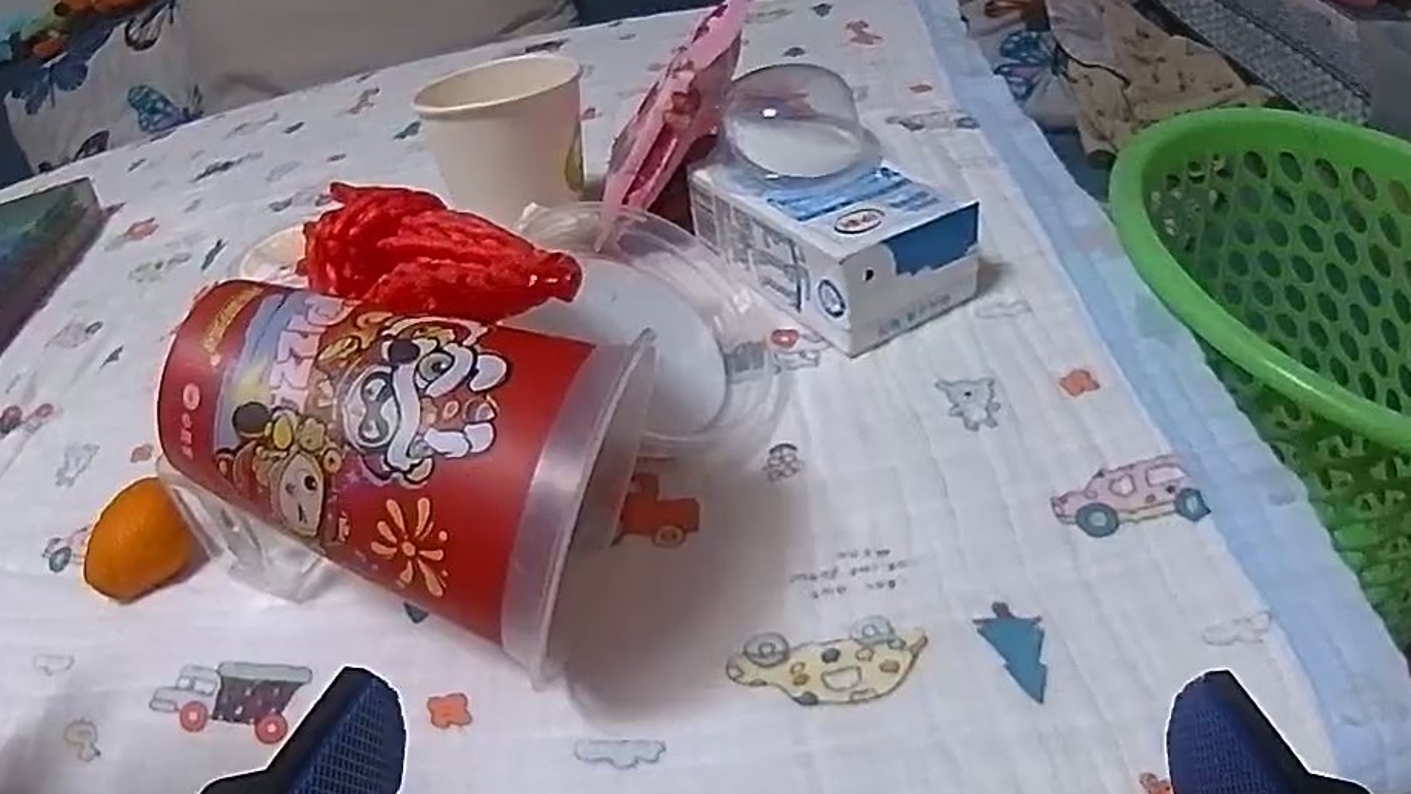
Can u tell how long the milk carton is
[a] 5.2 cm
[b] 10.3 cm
b
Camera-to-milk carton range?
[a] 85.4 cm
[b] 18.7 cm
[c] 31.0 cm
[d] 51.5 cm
c
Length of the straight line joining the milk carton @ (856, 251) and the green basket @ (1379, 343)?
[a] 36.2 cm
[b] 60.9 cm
a
